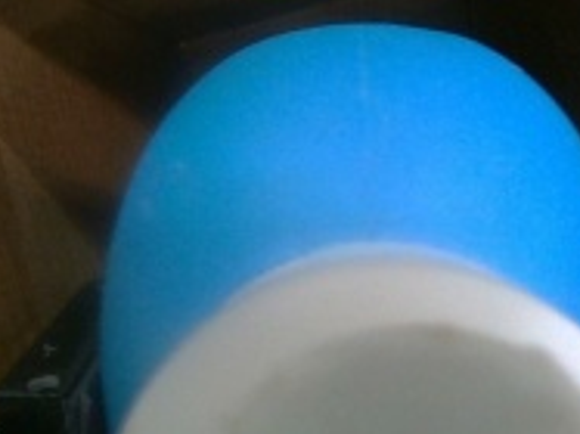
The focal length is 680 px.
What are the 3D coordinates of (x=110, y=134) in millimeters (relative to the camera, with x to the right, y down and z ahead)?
(-34, -15, 129)

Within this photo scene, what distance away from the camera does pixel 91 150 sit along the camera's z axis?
119mm

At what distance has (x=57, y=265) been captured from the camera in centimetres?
9.2

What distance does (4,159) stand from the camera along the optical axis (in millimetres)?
91

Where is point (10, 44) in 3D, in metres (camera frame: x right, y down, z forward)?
(-0.041, -0.025, 0.100)

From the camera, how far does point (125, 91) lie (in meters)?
0.15

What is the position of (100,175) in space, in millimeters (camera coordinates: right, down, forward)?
(-34, -7, 121)

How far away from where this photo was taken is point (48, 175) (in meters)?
0.10

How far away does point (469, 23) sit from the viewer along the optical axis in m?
0.20

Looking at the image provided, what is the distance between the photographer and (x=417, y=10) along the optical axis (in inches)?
8.10

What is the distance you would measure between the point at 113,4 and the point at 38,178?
5.6cm

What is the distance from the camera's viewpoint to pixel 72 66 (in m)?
0.12

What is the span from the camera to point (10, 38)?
10.0 centimetres
